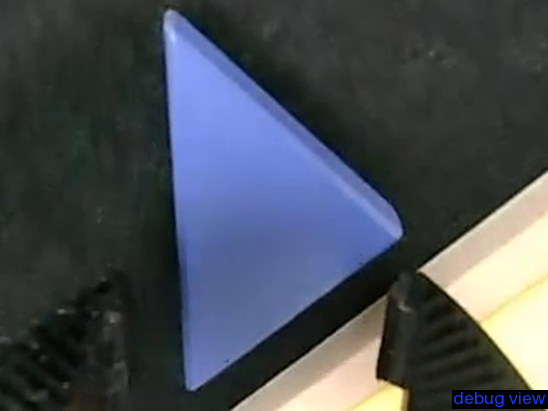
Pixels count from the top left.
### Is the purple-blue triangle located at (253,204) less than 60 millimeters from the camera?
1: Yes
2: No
2

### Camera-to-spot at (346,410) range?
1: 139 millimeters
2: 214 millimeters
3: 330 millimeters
1

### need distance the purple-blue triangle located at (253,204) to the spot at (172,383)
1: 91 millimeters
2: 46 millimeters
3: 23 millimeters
2

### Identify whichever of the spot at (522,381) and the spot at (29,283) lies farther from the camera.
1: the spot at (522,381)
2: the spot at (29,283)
2

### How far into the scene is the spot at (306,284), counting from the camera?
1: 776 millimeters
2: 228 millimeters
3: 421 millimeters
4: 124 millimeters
4

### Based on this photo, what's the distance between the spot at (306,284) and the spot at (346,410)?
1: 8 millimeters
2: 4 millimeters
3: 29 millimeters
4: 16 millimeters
3

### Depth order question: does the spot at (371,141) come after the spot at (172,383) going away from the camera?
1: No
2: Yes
1

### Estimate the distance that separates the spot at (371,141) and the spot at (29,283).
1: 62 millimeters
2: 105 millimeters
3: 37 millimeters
1

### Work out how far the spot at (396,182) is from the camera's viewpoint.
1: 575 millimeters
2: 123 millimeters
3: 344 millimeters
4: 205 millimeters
2

